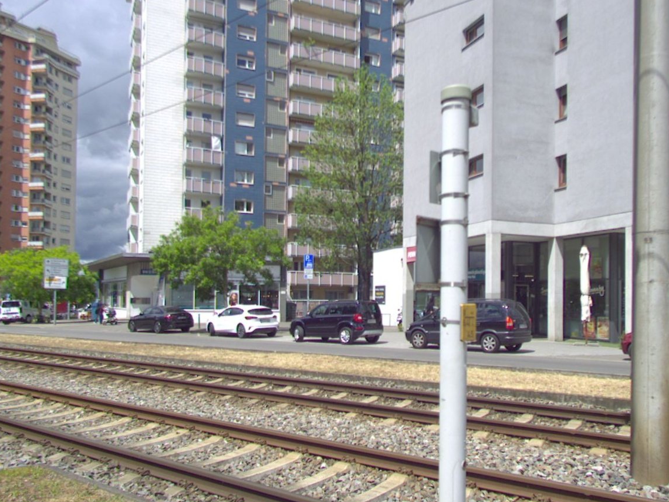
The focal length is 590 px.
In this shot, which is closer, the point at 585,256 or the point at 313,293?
the point at 585,256

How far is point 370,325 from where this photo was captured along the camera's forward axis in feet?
72.2

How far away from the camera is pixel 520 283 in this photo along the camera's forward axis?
87.4 feet

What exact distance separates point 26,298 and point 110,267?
6.60 meters

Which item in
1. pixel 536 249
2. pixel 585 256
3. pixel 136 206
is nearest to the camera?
pixel 585 256

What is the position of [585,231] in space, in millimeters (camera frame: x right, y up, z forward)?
(9656, 709, 22320)

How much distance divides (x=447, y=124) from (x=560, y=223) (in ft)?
75.6

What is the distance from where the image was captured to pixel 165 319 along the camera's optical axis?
30.8 meters

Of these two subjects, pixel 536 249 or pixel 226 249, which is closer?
pixel 536 249

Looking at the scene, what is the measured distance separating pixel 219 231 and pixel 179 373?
16741 millimetres

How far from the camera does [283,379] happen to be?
1138cm

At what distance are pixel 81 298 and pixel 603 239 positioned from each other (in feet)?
131

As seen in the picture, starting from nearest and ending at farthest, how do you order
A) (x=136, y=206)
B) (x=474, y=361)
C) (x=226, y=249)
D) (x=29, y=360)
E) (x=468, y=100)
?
(x=468, y=100)
(x=474, y=361)
(x=29, y=360)
(x=226, y=249)
(x=136, y=206)

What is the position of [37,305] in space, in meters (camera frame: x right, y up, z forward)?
(-23.46, -4.19, 46.65)

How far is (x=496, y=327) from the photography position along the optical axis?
1766 cm

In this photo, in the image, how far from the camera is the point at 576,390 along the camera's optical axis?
9.56 meters

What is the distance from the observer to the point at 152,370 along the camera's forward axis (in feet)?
46.1

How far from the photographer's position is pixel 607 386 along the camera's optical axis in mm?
9930

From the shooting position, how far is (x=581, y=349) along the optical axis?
69.7ft

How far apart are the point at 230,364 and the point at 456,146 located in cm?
1253

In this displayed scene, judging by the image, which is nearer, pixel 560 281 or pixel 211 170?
pixel 560 281

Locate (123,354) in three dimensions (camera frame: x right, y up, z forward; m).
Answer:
(-6.19, -2.98, 17.22)

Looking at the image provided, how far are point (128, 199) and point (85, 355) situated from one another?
46.6 metres
